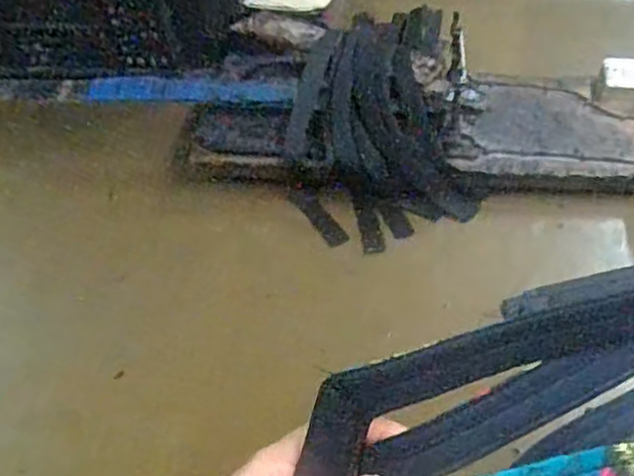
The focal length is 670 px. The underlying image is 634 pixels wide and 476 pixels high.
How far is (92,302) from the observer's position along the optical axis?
54.2 cm

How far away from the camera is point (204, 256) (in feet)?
1.84

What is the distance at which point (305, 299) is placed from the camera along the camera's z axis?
0.54 m

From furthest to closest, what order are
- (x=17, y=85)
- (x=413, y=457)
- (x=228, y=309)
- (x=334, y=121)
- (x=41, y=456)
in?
1. (x=17, y=85)
2. (x=334, y=121)
3. (x=228, y=309)
4. (x=41, y=456)
5. (x=413, y=457)

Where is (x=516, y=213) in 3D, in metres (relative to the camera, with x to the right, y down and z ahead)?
(0.170, -0.021, 0.560)

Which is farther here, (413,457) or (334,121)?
(334,121)

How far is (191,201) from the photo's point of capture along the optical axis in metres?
0.59

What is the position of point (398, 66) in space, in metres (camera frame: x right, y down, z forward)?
(0.072, -0.149, 0.593)

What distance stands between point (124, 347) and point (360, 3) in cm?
52.8

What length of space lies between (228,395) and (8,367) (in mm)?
162

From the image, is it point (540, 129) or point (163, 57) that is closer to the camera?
point (540, 129)

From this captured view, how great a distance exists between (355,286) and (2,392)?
0.873 feet

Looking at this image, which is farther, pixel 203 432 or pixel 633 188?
pixel 633 188

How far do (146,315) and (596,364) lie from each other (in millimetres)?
349

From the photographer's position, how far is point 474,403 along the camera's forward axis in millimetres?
296

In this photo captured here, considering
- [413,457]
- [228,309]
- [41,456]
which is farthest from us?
[228,309]

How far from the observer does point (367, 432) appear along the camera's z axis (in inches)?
11.76

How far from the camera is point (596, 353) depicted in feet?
0.97

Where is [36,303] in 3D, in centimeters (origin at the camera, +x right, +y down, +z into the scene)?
(-21.5, 5.2, 55.0)

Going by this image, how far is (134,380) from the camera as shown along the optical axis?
1.633 feet

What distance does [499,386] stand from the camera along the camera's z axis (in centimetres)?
29.5

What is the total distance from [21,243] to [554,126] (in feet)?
1.54

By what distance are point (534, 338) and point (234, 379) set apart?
0.868 ft
